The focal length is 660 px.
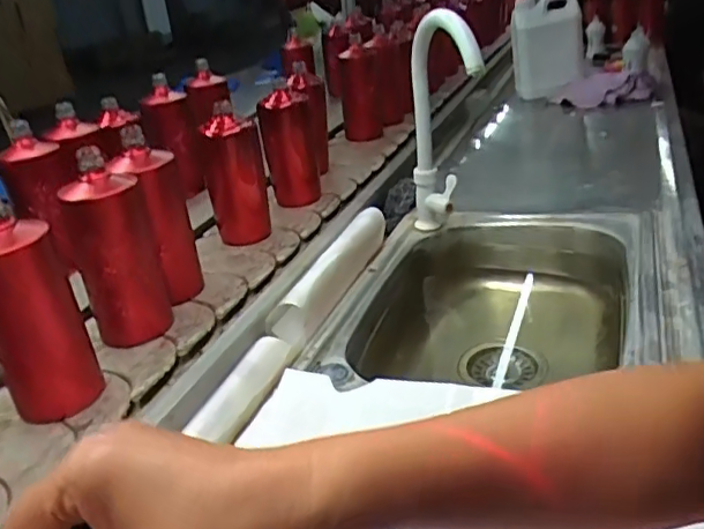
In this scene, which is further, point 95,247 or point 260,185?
point 260,185

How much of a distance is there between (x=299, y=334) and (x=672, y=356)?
380 millimetres

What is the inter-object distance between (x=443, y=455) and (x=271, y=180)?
881 mm

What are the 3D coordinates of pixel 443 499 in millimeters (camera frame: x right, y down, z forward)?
(40, 102, 287)

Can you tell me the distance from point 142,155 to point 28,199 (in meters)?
0.250

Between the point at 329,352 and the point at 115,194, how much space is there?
10.82 inches

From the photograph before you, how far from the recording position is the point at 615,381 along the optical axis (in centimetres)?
32.5

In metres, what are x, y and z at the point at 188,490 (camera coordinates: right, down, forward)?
(-0.060, 0.083, 0.243)

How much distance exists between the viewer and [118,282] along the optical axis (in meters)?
0.703

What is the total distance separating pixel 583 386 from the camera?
0.322m

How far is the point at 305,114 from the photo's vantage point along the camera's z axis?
1103 millimetres

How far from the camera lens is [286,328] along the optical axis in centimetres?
74.3

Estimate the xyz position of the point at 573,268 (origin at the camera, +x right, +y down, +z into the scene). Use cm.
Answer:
(31.2, 0.6, 93.4)

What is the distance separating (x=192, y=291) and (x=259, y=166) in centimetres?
24.1

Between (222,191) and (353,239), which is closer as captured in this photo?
(353,239)

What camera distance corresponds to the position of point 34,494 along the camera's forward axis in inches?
9.60

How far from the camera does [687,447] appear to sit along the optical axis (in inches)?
12.37

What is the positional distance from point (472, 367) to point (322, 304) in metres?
0.200

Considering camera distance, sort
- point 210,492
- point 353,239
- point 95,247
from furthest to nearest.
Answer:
point 353,239 > point 95,247 > point 210,492

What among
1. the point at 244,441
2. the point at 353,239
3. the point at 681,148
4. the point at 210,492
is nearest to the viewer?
the point at 210,492

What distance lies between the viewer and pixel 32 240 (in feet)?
1.912

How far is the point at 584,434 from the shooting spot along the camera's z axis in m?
0.313

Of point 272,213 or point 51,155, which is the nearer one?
point 51,155
